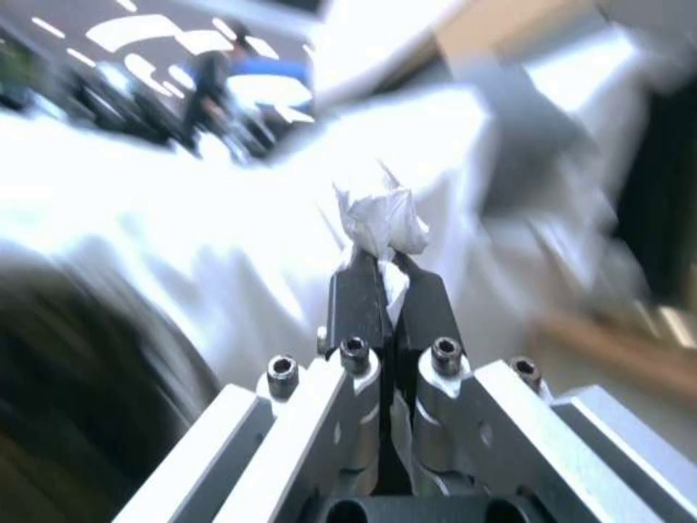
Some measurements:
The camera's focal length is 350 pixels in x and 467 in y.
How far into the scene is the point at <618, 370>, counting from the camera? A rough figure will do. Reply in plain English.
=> The point at <618, 370> is at a depth of 39 centimeters.
